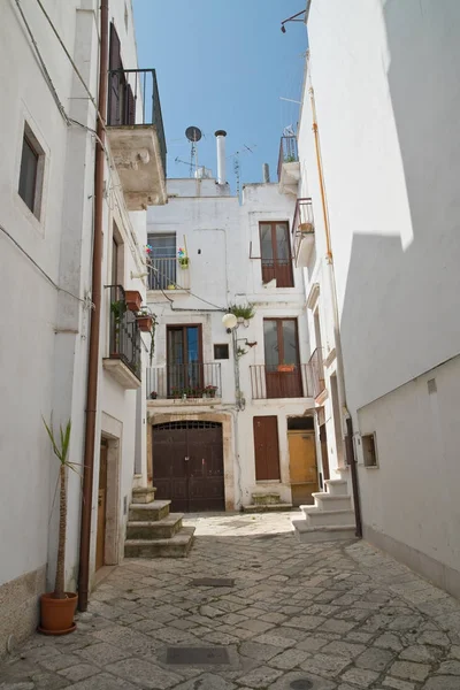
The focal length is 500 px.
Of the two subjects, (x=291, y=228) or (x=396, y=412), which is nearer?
(x=396, y=412)

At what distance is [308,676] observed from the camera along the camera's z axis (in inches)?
135

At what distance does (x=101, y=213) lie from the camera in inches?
242

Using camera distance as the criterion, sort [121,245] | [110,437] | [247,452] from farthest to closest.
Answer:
[247,452] → [121,245] → [110,437]

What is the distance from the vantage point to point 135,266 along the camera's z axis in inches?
380

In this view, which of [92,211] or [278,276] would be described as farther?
[278,276]

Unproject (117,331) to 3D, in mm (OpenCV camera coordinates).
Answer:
(-1496, -177, 6730)

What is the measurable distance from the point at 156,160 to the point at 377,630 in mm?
6632

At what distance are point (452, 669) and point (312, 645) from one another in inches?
41.3

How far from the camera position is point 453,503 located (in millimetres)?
4746

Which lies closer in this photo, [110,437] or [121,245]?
[110,437]

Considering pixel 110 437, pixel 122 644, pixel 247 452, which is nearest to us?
pixel 122 644

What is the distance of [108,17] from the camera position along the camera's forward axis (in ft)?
22.9

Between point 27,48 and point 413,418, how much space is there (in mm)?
5428

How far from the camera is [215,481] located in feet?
47.3

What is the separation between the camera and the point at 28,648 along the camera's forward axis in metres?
3.96

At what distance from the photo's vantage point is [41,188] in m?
5.04

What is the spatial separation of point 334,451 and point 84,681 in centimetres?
846

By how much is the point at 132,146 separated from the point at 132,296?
213 cm

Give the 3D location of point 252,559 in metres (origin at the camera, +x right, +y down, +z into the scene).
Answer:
(0.33, 3.17, 7.45)

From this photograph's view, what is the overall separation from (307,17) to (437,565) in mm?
11519

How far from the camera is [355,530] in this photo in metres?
8.45

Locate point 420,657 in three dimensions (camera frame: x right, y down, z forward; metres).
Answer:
(1.38, 2.26, 3.65)
